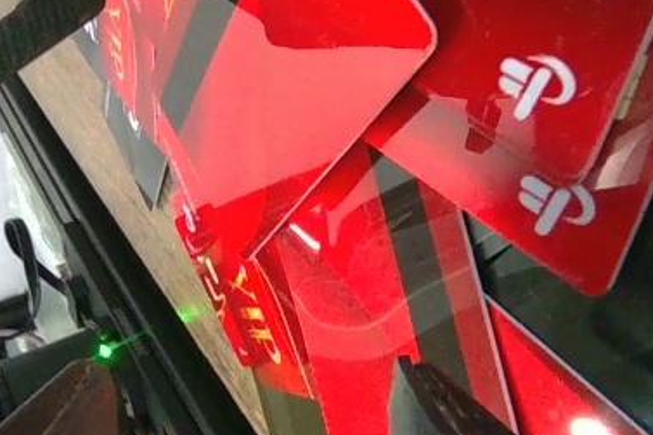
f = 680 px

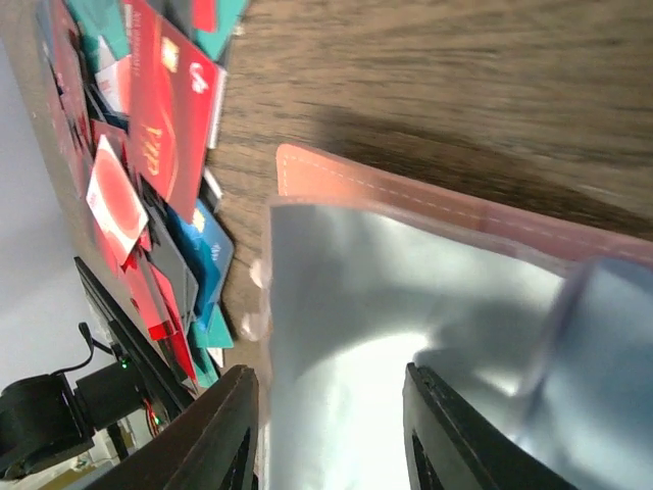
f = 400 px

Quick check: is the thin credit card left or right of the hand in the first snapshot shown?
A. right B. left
A
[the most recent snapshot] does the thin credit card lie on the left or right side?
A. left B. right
A
